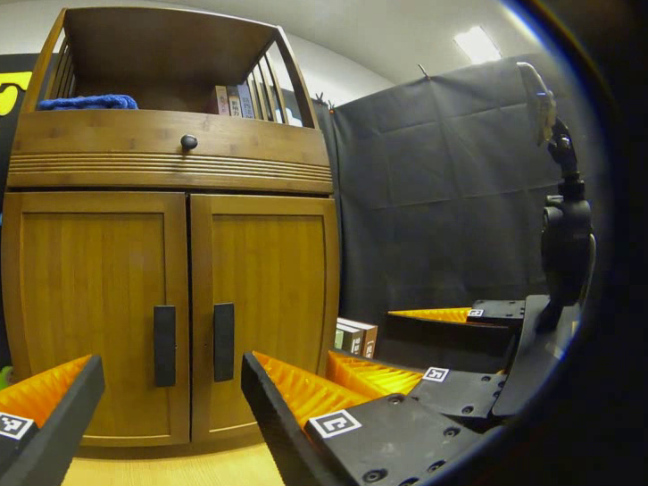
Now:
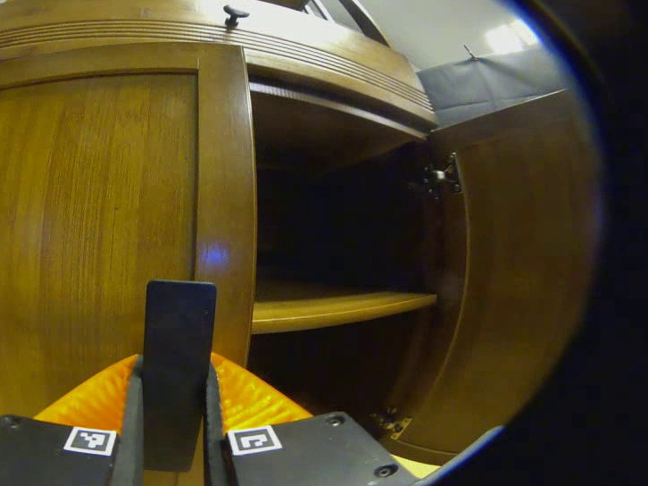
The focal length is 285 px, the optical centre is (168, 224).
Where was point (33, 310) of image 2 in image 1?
[96, 320]
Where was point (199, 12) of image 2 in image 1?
[166, 141]
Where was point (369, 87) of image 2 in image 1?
[274, 181]
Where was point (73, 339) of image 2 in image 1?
[116, 331]
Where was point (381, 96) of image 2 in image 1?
[285, 186]
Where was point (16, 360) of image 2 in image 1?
[86, 346]
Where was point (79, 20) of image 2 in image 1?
[91, 150]
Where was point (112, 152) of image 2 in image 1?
[127, 247]
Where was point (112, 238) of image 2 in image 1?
[132, 286]
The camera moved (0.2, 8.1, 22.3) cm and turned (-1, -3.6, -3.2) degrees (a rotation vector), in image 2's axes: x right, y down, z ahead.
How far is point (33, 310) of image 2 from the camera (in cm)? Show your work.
Match in image 1: (96, 320)
Lens distortion: too large to triangulate
Depth ≈ 16.8 cm
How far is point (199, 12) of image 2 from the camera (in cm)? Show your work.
Match in image 1: (166, 141)
Lens distortion: too large to triangulate
Depth ≈ 20.6 cm
